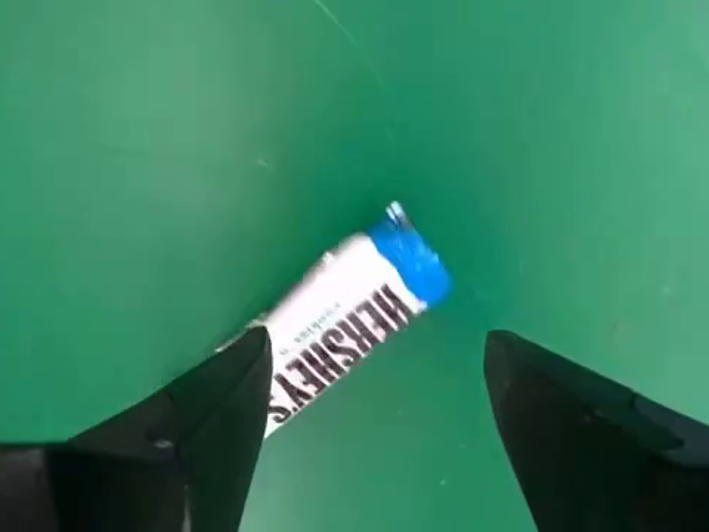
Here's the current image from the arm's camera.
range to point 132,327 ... 132 millimetres.
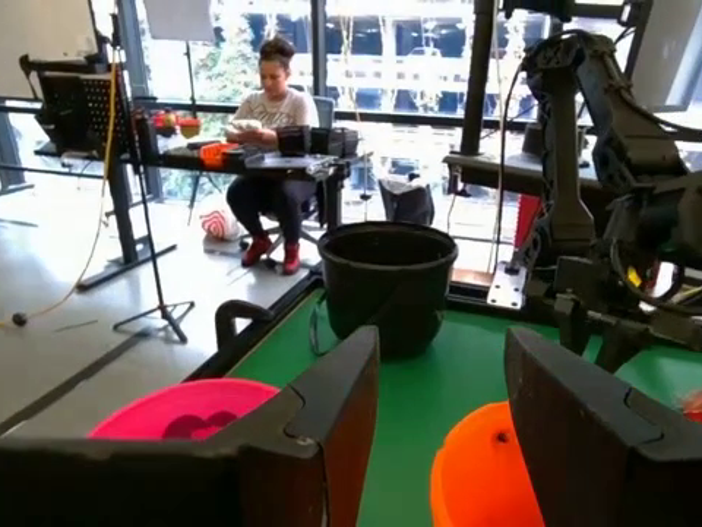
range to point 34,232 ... 3537 millimetres.
